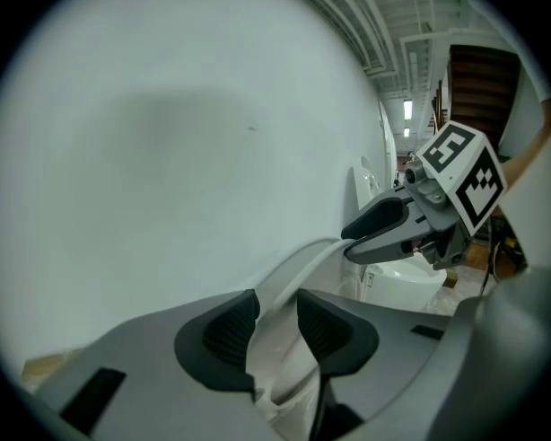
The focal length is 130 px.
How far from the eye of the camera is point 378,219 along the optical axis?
0.560 ft

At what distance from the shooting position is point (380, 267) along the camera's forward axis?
618mm

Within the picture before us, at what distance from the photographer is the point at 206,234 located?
0.288 m

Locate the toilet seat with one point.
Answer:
(310,254)

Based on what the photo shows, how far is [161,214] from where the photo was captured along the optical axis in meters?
0.222

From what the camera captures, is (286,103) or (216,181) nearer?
(216,181)

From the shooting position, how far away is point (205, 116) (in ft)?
0.806

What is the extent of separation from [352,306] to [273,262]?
38.5 centimetres

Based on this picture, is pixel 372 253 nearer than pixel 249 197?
Yes

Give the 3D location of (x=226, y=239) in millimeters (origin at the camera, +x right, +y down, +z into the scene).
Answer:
(-120, 46, 320)

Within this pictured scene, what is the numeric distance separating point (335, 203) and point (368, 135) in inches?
44.34

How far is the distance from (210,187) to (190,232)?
10.8 cm

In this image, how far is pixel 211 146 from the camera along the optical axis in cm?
26.8

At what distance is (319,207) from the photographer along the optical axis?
58.3cm

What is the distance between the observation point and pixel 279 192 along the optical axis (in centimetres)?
41.6

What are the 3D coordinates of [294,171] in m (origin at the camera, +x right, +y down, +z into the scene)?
(0.067, -0.171, 0.451)

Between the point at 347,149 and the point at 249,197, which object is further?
the point at 347,149

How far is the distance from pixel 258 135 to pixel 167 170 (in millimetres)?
250
